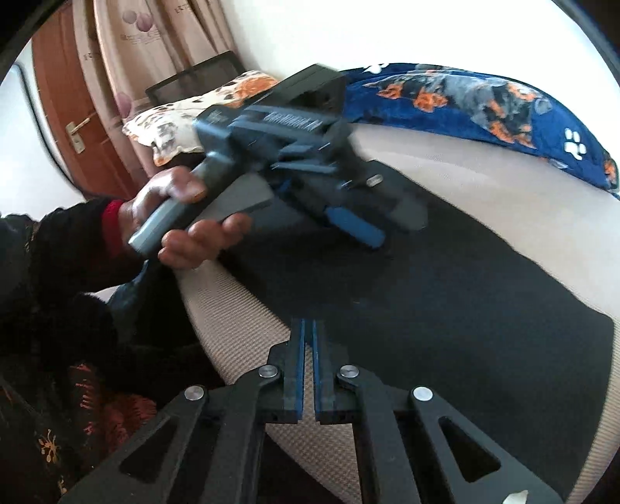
### What depth would a depth sensor at the camera report for the surface at 228,138?
(a) 228 millimeters (b) 132 millimeters
b

### The surface at 502,226 and the surface at 213,356: which is further from the camera?
(a) the surface at 213,356 (b) the surface at 502,226
b

### Pick the nearer of the surface at 324,99 and the surface at 475,132.
(a) the surface at 324,99 (b) the surface at 475,132
a

